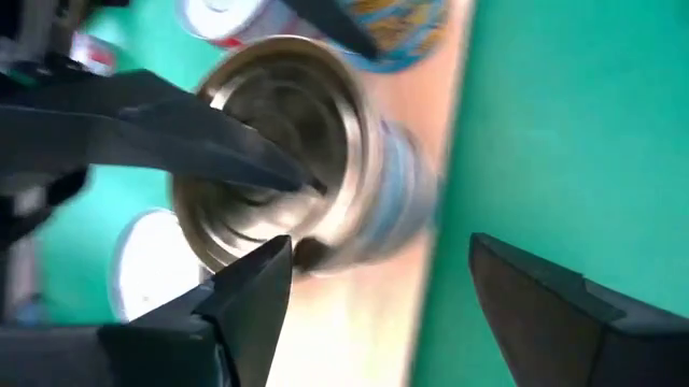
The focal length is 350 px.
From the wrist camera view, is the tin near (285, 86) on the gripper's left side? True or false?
True
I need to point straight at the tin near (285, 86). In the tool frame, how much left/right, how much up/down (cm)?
Move 3.1 cm left and 4.8 cm up.
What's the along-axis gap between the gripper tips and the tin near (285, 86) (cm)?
Close to 3.2 cm.
